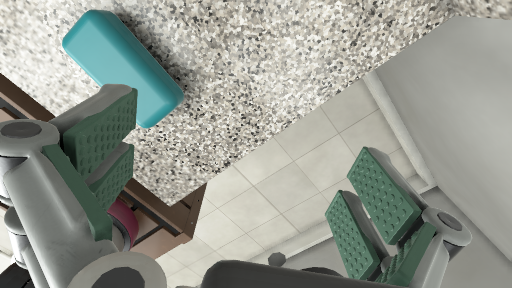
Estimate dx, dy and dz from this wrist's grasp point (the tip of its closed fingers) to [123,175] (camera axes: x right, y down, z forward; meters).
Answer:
(-0.058, 0.006, -0.013)

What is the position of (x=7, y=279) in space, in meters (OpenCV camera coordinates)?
(-0.343, 0.187, 0.353)

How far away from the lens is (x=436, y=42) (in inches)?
20.65

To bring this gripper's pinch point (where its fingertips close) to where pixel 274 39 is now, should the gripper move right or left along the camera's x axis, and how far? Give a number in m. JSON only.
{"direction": "right", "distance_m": 0.032}

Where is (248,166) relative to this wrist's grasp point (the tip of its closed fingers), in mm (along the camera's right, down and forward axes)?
(-39, 125, 1383)

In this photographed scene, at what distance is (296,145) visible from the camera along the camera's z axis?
1.45 metres

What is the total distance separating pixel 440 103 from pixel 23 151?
2.802 ft

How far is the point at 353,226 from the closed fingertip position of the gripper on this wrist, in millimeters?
63

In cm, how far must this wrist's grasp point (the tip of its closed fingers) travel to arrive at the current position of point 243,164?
138.2

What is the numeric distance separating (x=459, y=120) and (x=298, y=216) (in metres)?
1.22

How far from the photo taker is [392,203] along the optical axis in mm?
104

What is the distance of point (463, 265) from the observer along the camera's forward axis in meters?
1.12

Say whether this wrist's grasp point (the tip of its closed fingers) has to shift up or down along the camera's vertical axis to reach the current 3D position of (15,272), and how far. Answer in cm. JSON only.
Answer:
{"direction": "down", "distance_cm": 17.5}

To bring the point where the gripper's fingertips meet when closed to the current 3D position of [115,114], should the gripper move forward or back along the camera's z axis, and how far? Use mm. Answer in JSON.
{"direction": "back", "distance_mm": 37}

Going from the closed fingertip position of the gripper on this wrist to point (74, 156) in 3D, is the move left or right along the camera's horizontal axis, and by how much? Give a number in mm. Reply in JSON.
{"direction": "left", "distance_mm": 50}

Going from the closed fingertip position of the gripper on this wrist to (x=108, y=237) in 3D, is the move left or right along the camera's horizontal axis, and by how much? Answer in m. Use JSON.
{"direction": "left", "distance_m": 0.027}

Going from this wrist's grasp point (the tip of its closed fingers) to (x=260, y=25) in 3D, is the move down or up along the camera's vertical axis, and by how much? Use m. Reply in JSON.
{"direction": "up", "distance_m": 0.176}

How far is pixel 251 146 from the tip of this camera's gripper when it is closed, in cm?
32.2

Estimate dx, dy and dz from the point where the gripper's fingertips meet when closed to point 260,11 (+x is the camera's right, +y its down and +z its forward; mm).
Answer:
(12, -191, 216)

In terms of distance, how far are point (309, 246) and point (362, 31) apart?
157.8 cm
